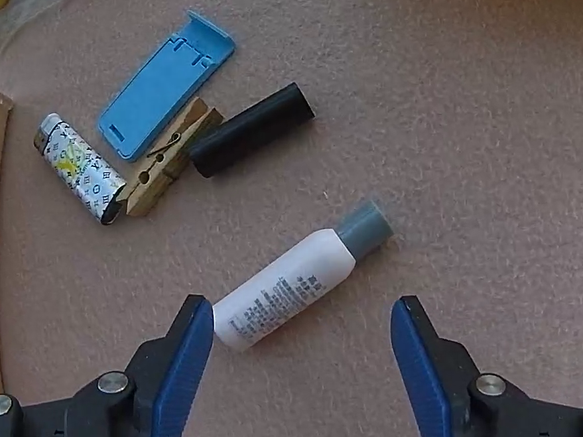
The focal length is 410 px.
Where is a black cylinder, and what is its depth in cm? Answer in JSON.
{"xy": [252, 138], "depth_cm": 15.9}
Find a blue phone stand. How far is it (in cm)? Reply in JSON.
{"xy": [164, 86], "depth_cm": 18.6}
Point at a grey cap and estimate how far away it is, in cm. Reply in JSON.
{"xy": [365, 230], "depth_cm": 13.6}
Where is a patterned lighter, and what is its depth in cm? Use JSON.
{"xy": [79, 169], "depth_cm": 18.0}
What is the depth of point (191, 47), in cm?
18.8
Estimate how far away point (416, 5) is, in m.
0.168
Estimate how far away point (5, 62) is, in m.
0.243
